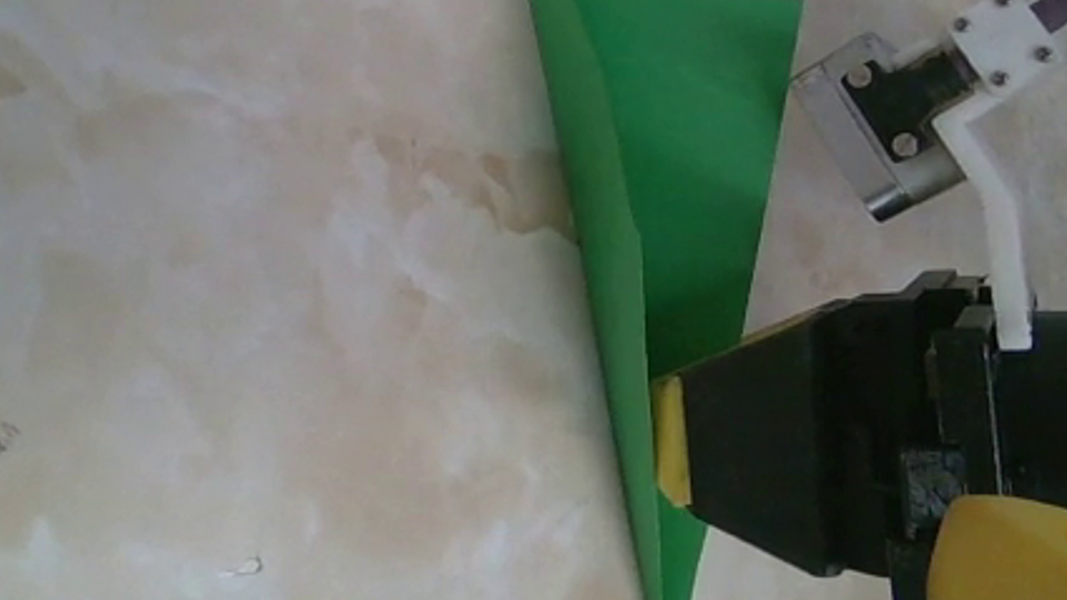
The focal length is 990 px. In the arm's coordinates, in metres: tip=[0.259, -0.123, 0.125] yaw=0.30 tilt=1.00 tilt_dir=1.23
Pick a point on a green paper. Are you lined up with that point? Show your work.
Green paper: pixel (666, 74)
Going straight down, the gripper lands at: (5, 506)
Error right in the picture: about 0.173 m
Error up in the picture: about 0.123 m
Picture right, in the arm's axes = (cos(yaw), sin(yaw)) = (cos(0.30), sin(0.30)) = (0.955, 0.296)
Picture up, in the arm's axes = (-sin(yaw), cos(yaw)) = (-0.296, 0.955)
Move = error right * picture right + error up * picture up = 0.173 * (0.955, 0.296) + 0.123 * (-0.296, 0.955) = (0.129, 0.169) m
Goal = tip + move = (0.259, -0.123) + (0.129, 0.169) = (0.388, 0.046) m
Distance to move = sqrt(0.129^2 + 0.169^2) = 0.213 m
Lined up (within 0.02 m)? 0.213 >= 0.02, so no
